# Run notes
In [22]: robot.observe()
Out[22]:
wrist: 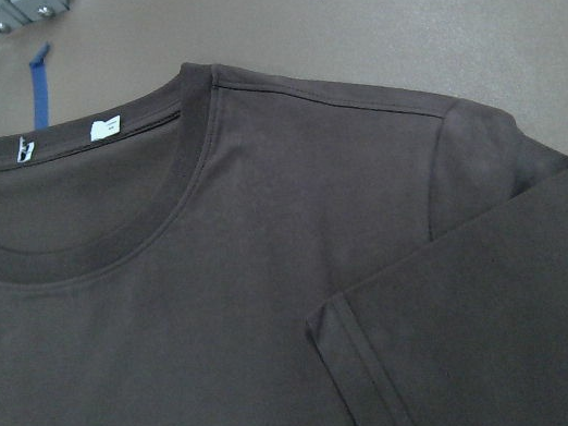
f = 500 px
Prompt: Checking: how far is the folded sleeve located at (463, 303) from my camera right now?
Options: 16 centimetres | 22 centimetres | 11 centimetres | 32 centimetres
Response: 22 centimetres

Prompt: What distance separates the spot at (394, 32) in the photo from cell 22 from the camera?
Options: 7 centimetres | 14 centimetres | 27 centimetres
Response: 27 centimetres

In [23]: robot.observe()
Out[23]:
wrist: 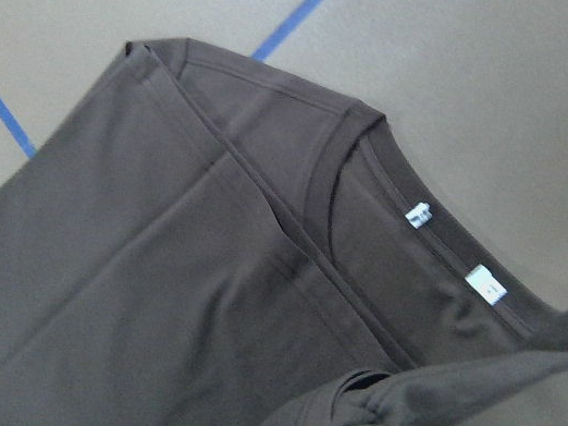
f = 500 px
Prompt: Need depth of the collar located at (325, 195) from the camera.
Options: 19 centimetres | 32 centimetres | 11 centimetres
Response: 32 centimetres

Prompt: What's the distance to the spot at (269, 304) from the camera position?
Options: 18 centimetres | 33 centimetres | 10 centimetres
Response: 33 centimetres

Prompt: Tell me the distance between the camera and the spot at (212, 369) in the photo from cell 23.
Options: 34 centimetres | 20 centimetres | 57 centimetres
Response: 34 centimetres

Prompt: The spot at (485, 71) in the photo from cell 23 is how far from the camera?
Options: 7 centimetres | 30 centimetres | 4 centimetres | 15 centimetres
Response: 30 centimetres

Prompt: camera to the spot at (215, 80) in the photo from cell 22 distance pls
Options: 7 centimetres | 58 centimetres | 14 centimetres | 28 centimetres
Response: 28 centimetres

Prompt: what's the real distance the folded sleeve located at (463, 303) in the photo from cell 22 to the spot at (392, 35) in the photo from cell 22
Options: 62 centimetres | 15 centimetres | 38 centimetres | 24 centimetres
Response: 15 centimetres

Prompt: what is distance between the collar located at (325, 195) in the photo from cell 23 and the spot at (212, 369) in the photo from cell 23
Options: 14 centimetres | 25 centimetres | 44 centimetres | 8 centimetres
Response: 14 centimetres

